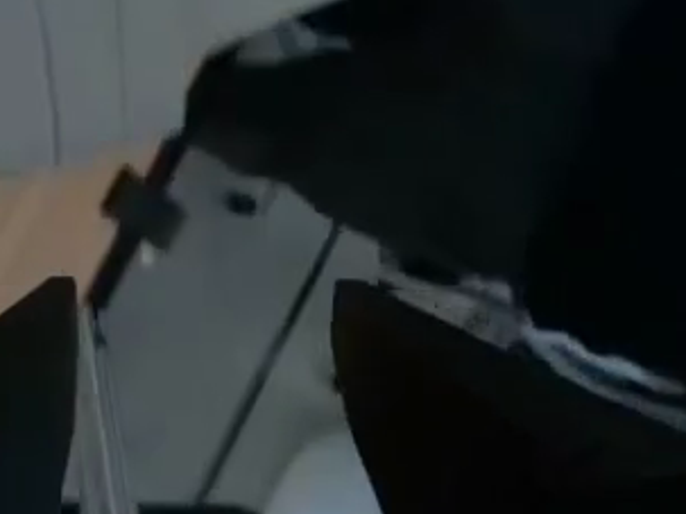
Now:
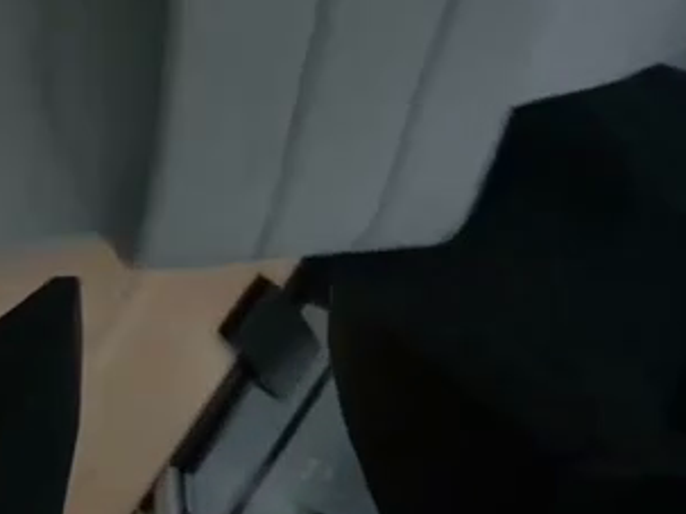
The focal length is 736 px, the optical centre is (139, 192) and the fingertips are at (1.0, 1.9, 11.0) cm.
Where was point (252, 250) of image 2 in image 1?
[53, 159]
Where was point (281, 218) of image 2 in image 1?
[62, 140]
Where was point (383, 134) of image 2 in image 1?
[106, 90]
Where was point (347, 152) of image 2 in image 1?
[86, 103]
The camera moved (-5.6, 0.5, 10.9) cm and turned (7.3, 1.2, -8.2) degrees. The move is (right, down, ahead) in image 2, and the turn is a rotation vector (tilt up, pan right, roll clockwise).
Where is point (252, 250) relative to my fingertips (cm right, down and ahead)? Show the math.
Same point in image 1: (53, 159)
Lens distortion: small
Corrected for the turn = (53, 159) rotated by (-7.3, -1.2, 8.2) degrees = (36, 240)
Shift in x = 36 - 252 = -216 px
Pixels from centre = 36 - 139 = -103 px
Depth = (focal length * move right - pixels from centre * move ahead) / shift = (736 * (-5.6) - (-103) * 10.9) / (-216) = (-4121.6 - (-1122.7)) / (-216) = -2998.9 / (-216) = 13.9 cm
Right of the camera = (x - centre x) * depth / focal length = (252 - 139) * 13.9 / 736 = 2.1 cm
Down from the camera = (y - centre y) * depth / focal length = (250 - 192) * 13.9 / 736 = 1.1 cm
From the fingertips = (right, down, depth) - fingertips = (2.1, 1.1, 13.9) - (1.0, 1.9, 11.0) = (1.1, -0.8, 2.9) cm
If I closed now, would that point be between the fingertips? no
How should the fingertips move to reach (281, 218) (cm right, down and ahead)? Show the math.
Same point in image 1: (62, 140)
Lens distortion: small
Corrected for the turn = (62, 140) rotated by (-7.3, -1.2, 8.2) degrees = (48, 222)
Shift in x = 48 - 281 = -233 px
Pixels from centre = 48 - 139 = -91 px
Depth = (focal length * move right - pixels from centre * move ahead) / shift = (736 * (-5.6) - (-91) * 10.9) / (-233) = (-4121.6 - (-991.9)) / (-233) = -3129.7 / (-233) = 13.4 cm
Right of the camera = (x - centre x) * depth / focal length = (281 - 139) * 13.4 / 736 = 2.6 cm
Down from the camera = (y - centre y) * depth / focal length = (218 - 192) * 13.4 / 736 = 0.5 cm
From the fingertips = (right, down, depth) - fingertips = (2.6, 0.5, 13.4) - (1.0, 1.9, 11.0) = (1.6, -1.4, 2.4) cm
If I closed now, would that point be between the fingertips? no
